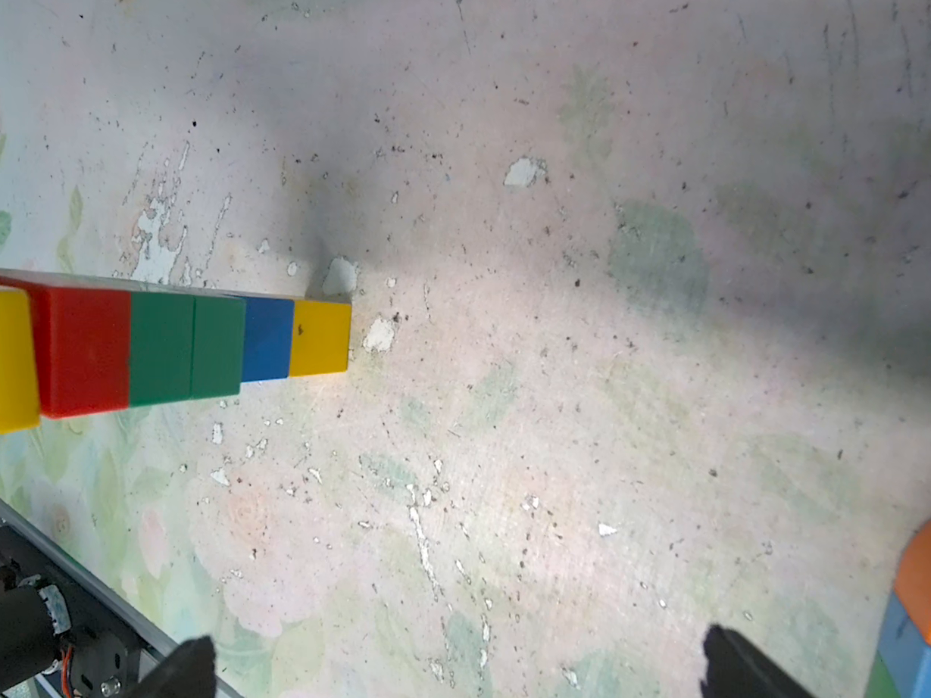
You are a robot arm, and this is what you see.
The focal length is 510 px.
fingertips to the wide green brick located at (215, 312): 0.126 m
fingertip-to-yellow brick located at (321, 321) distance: 0.166 m
